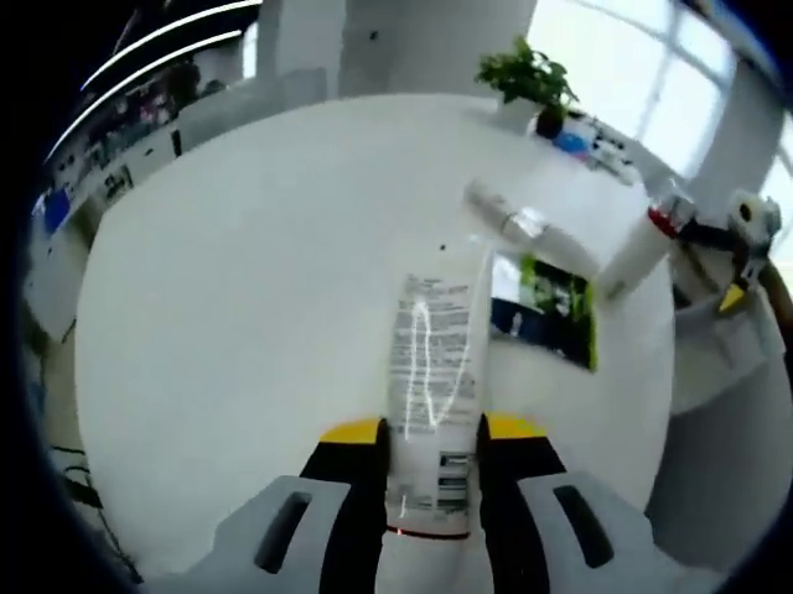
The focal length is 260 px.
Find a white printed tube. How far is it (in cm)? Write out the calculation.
Pixel: (429, 397)
Opposite edges: (388, 385), (480, 393)
Size in pixels = √((480 - 388)² + (393 - 385)²) = 92 px
True size ≈ 4.2 cm
Depth = focal length · true size / size in pixels = 260 · 4.2 / 92 = 11.9 cm
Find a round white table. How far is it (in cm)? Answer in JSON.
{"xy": [249, 309], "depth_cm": 19.4}
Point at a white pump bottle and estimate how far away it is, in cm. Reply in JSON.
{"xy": [637, 254], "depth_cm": 18.9}
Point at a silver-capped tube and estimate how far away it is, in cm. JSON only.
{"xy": [502, 217], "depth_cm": 29.0}
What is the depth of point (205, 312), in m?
0.183
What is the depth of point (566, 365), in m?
0.204
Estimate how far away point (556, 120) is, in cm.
70.6
